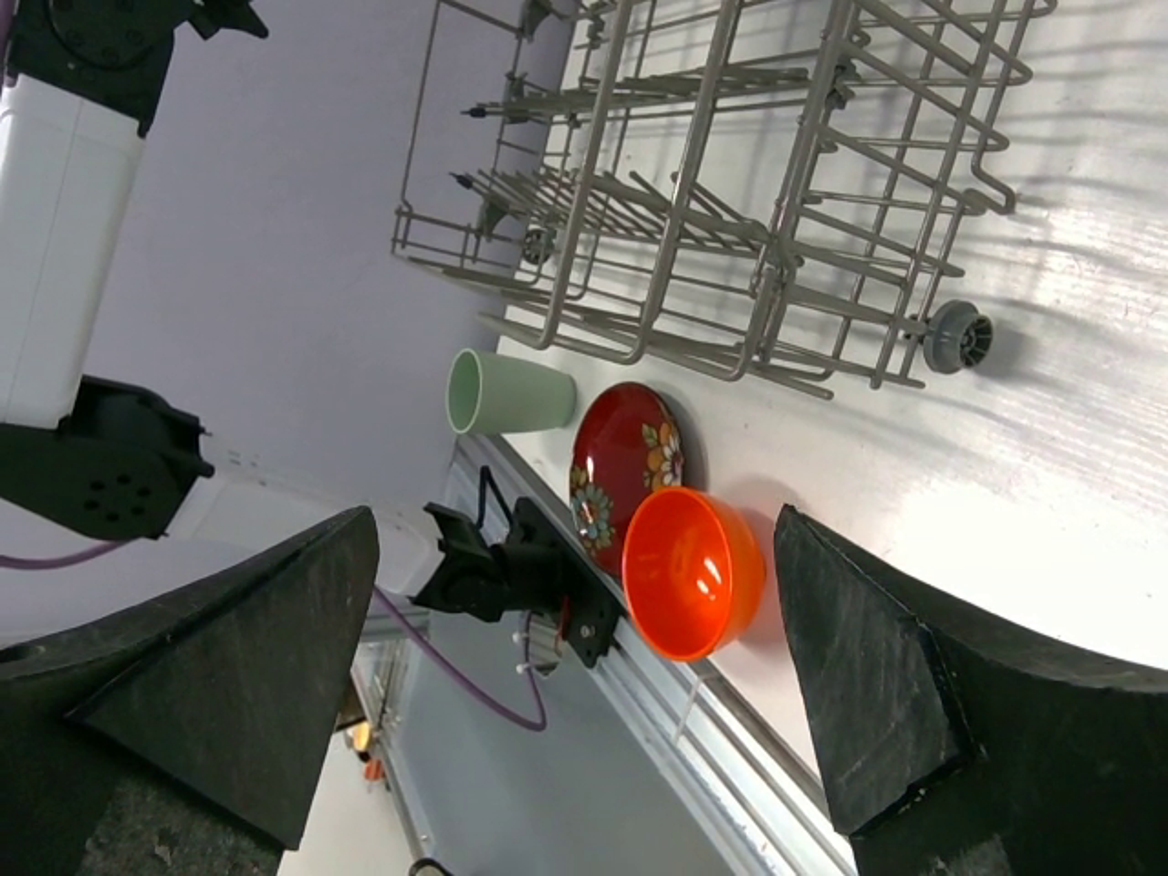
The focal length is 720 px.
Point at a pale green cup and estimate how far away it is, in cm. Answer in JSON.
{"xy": [497, 393], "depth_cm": 63.2}
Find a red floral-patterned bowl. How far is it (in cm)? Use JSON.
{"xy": [626, 455], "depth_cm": 60.0}
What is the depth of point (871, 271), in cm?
36.7
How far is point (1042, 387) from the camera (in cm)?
33.7
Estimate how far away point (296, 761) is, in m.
0.109
